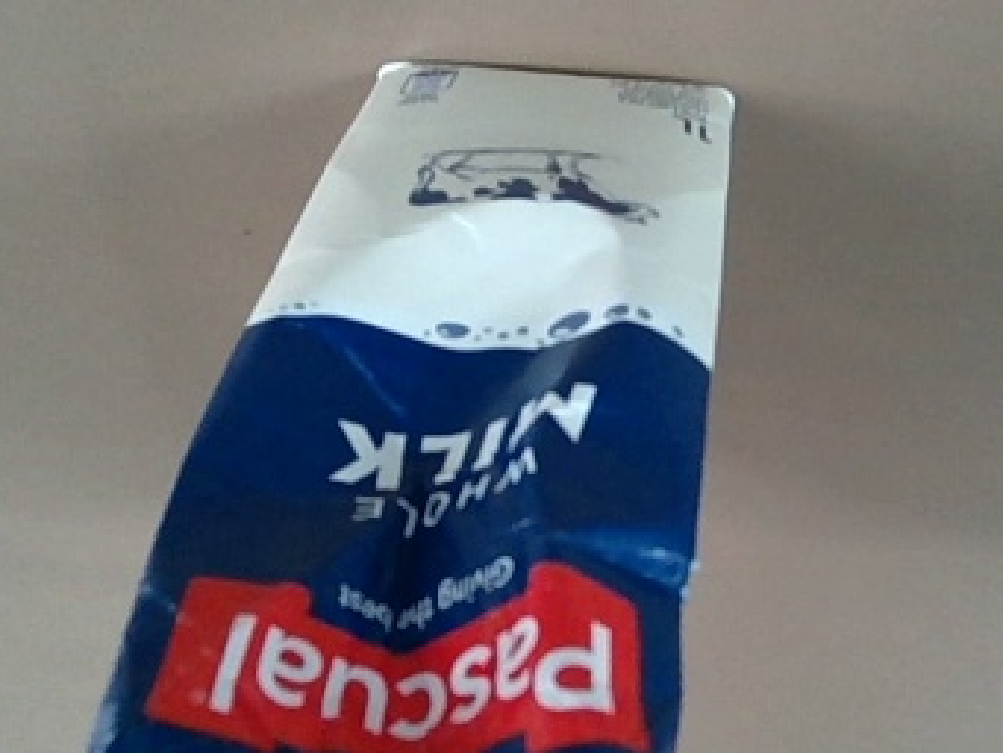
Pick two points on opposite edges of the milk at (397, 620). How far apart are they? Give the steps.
Physical size ≈ 5.5 cm
Endpoints: (135, 616), (682, 626)
Size in pixels = √((682 − 135)² + (626 − 616)²) = 547 px
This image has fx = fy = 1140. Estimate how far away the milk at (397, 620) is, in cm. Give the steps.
Distance = focal length × physical size ÷ size in pixels = 1140 × 5.5 ÷ 547 = 11.5 cm
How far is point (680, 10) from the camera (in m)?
0.23
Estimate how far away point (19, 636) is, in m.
0.36
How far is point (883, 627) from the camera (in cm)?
33.1
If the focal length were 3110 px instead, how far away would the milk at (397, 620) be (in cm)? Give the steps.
Distance = focal length × physical size ÷ size in pixels = 3110 × 5.5 ÷ 547 = 31.3 cm
